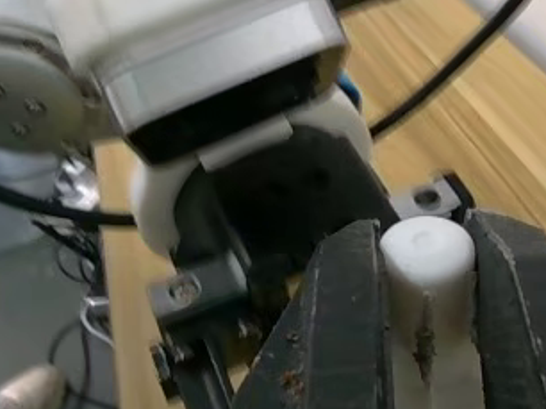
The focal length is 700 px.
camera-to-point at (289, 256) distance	5.8 inches
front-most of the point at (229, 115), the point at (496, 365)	the point at (496, 365)
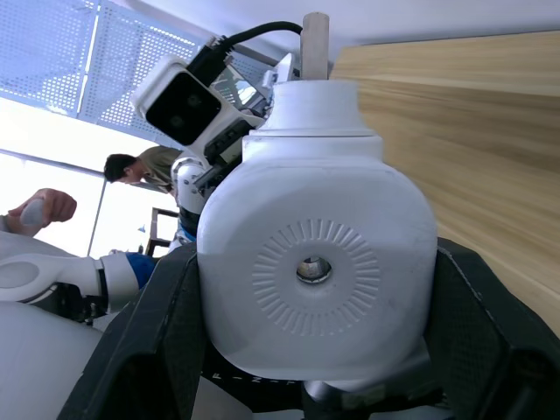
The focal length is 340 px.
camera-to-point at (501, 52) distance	12.3 inches
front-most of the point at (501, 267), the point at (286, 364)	the point at (286, 364)
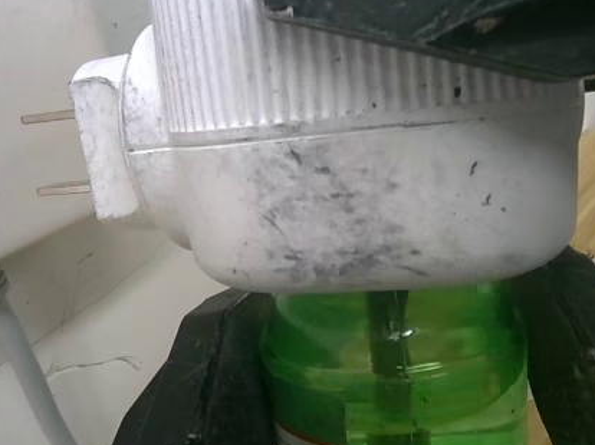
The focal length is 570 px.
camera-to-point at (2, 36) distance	4.8 inches
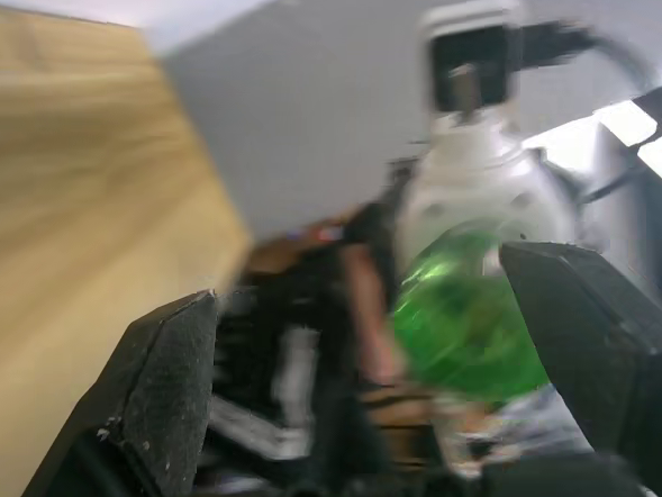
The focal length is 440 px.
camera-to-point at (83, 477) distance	2.4 inches
